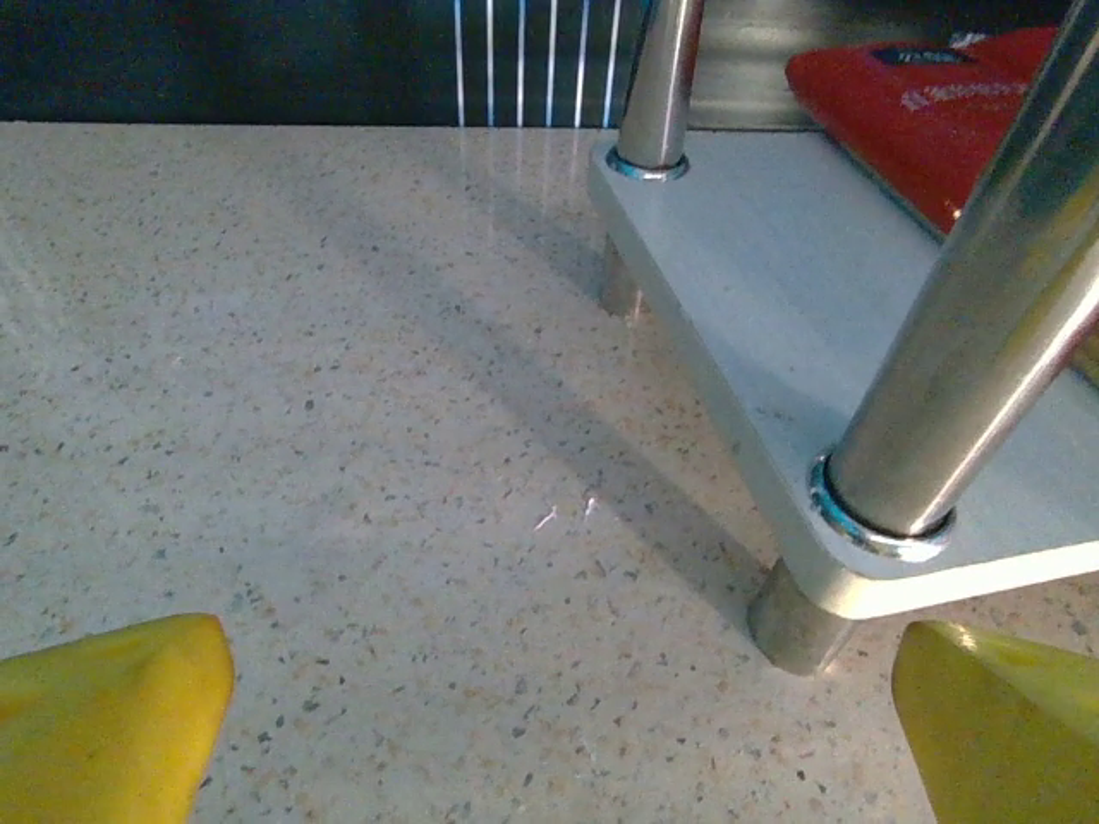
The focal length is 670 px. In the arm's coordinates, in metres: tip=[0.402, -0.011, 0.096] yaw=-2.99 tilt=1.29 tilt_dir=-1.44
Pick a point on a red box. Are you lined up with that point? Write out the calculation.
Red box: pixel (936, 96)
Going straight down, the gripper lands: below the picture
Offset right in the picture ≈ 0.134 m
Offset up in the picture ≈ 0.209 m
Picture right, in the arm's axes = (cos(yaw), sin(yaw)) = (cos(-2.99), sin(-2.99)) = (-0.989, -0.151)
Picture up, in the arm's axes = (-sin(yaw), cos(yaw)) = (0.151, -0.989)
Move = offset right × picture right + offset up × picture up = 0.134 × (-0.989, -0.151) + 0.209 × (0.151, -0.989) = (-0.101, -0.227) m
Goal = tip + move = (0.402, -0.011) + (-0.101, -0.227) = (0.301, -0.238) m
Length of the move = √((-0.101)² + (-0.227)²) = 0.248 m
Lined up (within 0.02 m)? 0.248 ≥ 0.02, so no
